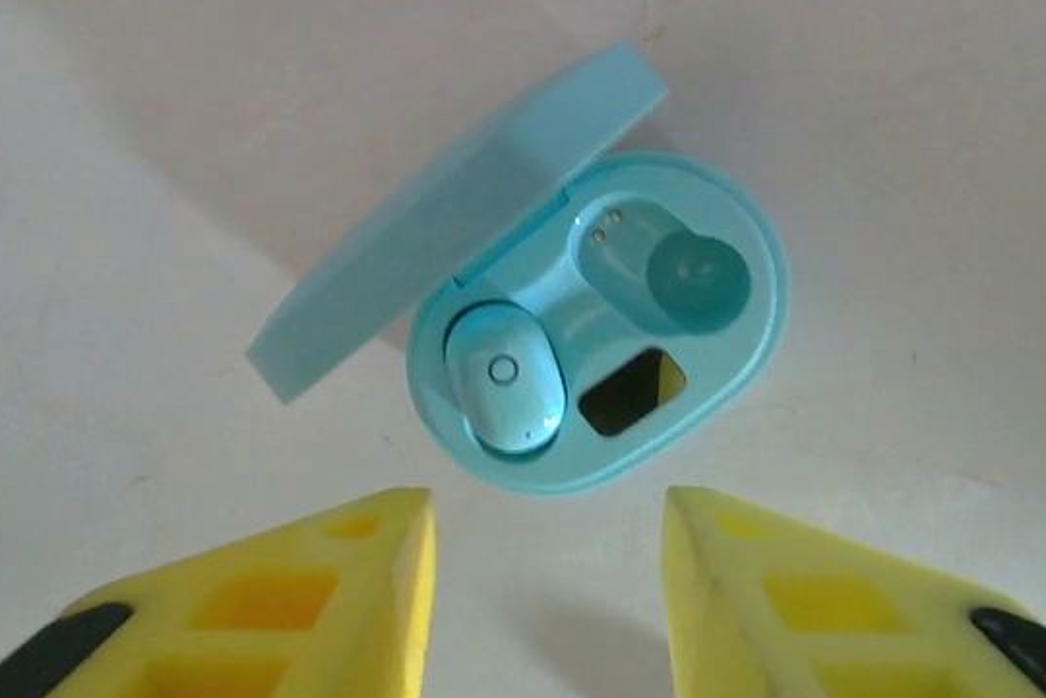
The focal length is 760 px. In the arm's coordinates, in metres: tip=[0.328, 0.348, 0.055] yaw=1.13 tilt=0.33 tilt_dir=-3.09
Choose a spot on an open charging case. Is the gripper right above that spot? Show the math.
Open charging case: pixel (748, 344)
Where the gripper would land: (570, 463)
Offset right in the picture ≈ 0.024 m
Offset up in the picture ≈ 0.019 m
Picture right, in the arm's axes = (cos(yaw), sin(yaw)) = (cos(1.13), sin(1.13)) = (0.427, 0.904)
Picture up, in the arm's axes = (-sin(yaw), cos(yaw)) = (-0.904, 0.427)
Move = offset right · picture right + offset up · picture up = 0.024 · (0.427, 0.904) + 0.019 · (-0.904, 0.427) = (-0.007, 0.030) m
Goal = tip + move = (0.328, 0.348) + (-0.007, 0.030) = (0.321, 0.378) m
Distance to move = √((-0.007)² + 0.030²) = 0.031 m
Lined up (within 0.02 m)? 0.031 ≥ 0.02, so no
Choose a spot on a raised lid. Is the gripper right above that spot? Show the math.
Raised lid: pixel (446, 237)
Where the gripper would land: (570, 463)
Offset right in the picture ≈ -0.008 m
Offset up in the picture ≈ 0.038 m
Picture right, in the arm's axes = (cos(yaw), sin(yaw)) = (cos(1.13), sin(1.13)) = (0.427, 0.904)
Picture up, in the arm's axes = (-sin(yaw), cos(yaw)) = (-0.904, 0.427)
Move = offset right · picture right + offset up · picture up = -0.008 · (0.427, 0.904) + 0.038 · (-0.904, 0.427) = (-0.038, 0.009) m
Goal = tip + move = (0.328, 0.348) + (-0.038, 0.009) = (0.290, 0.357) m
Distance to move = √((-0.038)² + 0.009²) = 0.039 m
Lined up (within 0.02 m)? 0.039 ≥ 0.02, so no
